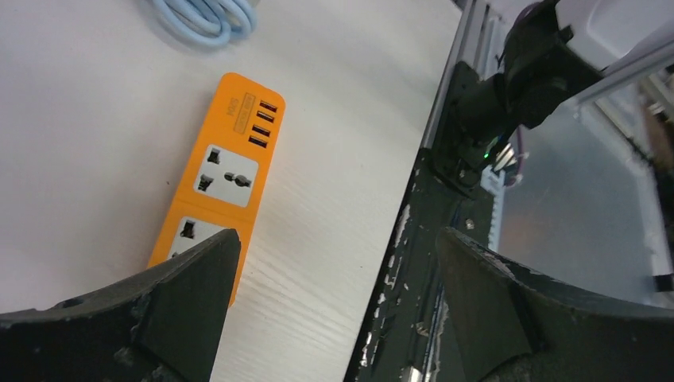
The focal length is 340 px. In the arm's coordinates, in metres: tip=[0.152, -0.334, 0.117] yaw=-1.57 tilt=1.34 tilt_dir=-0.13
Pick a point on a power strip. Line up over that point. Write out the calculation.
Power strip: pixel (218, 194)
Going straight down, the gripper lands at: (262, 276)
Gap right in the picture ≈ -0.041 m
Gap up in the picture ≈ 0.040 m
Picture right, in the arm's axes = (cos(yaw), sin(yaw)) = (cos(-1.57), sin(-1.57)) = (0.001, -1.000)
Picture up, in the arm's axes = (-sin(yaw), cos(yaw)) = (1.000, 0.001)
Move = gap right × picture right + gap up × picture up = -0.041 × (0.001, -1.000) + 0.040 × (1.000, 0.001) = (0.040, 0.041) m
Target = tip + move = (0.152, -0.334) + (0.040, 0.041) = (0.192, -0.293) m
Length of the move = √(0.040² + 0.041²) = 0.057 m
Lined up before the move (within 0.02 m)? 0.057 ≥ 0.02, so no
